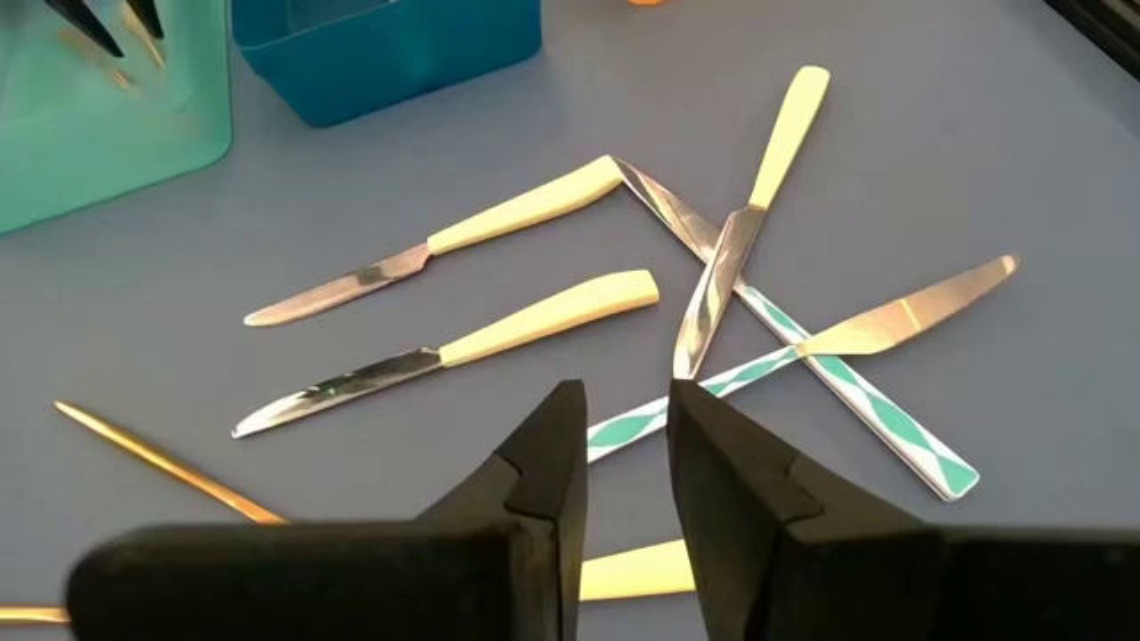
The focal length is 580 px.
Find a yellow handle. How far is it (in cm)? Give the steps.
Pixel: (624, 291)
Edge pixels: (441, 349), (653, 281)
Size in pixels = √((653 - 441)² + (349 - 281)²) = 223 px
Real size ≈ 10.8 cm
Distance = focal length × real size / size in pixels = 580 × 10.8 / 223 = 28.1 cm
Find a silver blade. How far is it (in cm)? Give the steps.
Pixel: (362, 282)
Edge pixels: (255, 325), (430, 253)
Size in pixels = √((430 - 255)² + (325 - 253)²) = 189 px
Real size ≈ 10.1 cm
Distance = focal length × real size / size in pixels = 580 × 10.1 / 189 = 31.0 cm
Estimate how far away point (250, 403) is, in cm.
28.8
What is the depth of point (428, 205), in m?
0.336
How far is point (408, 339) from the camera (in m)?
0.294
